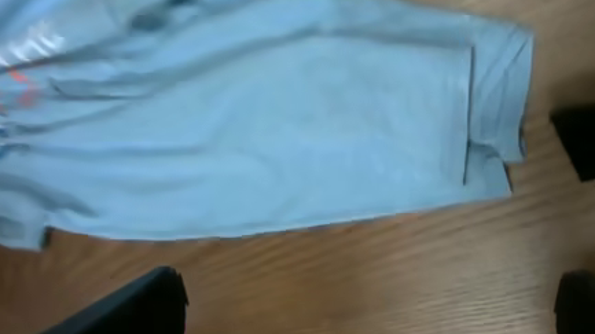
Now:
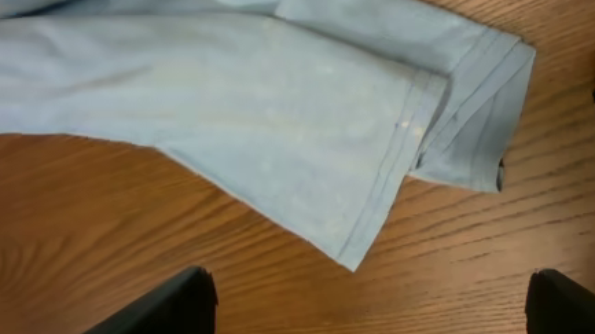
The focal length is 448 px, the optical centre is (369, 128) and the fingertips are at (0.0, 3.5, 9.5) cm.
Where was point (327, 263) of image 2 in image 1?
[331, 265]
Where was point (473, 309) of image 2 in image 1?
[457, 305]
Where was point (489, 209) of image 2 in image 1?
[471, 214]
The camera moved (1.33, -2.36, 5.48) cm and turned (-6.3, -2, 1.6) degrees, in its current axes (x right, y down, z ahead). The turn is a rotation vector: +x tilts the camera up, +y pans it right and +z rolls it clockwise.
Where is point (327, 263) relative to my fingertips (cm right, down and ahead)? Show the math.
Same point in image 1: (331, 265)
Lens distortion: small
With the camera's turn undone = (331, 265) rotated by (6.3, 2, -1.6) degrees = (351, 213)
Parallax in y = 213 - 263 = -50 px
Pixels from centre = 213 - 128 = 85 px
Depth = (focal length * move down - pixels from centre * move ahead) / parallax = (448 * (-2.36) - 85 * 5.48) / (-50) = (-1057.28 - 465.8) / (-50) = -1523.08 / (-50) = 30.5 cm
Right of the camera = (x - centre x) * depth / focal length = (327 - 369) * 30.5 / 448 = -2.9 cm
Down from the camera = (y - centre y) * depth / focal length = (263 - 128) * 30.5 / 448 = 9.2 cm
From the fingertips = (right, down, depth) - fingertips = (-2.9, 9.2, 30.5) - (0.0, 3.5, 9.5) = (-2.9, 5.7, 21.0) cm
Between the fingers? no
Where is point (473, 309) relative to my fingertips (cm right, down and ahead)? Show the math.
Same point in image 1: (457, 305)
Lens distortion: small
With the camera's turn undone = (457, 305) rotated by (6.3, 2, -1.6) degrees = (474, 249)
Parallax in y = 249 - 309 = -60 px
Pixels from centre = 249 - 128 = 121 px
Depth = (focal length * move down - pixels from centre * move ahead) / parallax = (448 * (-2.36) - 121 * 5.48) / (-60) = (-1057.28 - 663.08) / (-60) = -1720.36 / (-60) = 28.7 cm
Right of the camera = (x - centre x) * depth / focal length = (473 - 369) * 28.7 / 448 = 6.7 cm
Down from the camera = (y - centre y) * depth / focal length = (309 - 128) * 28.7 / 448 = 11.6 cm
From the fingertips = (right, down, depth) - fingertips = (6.7, 11.6, 28.7) - (0.0, 3.5, 9.5) = (6.7, 8.1, 19.2) cm
Between the fingers? no
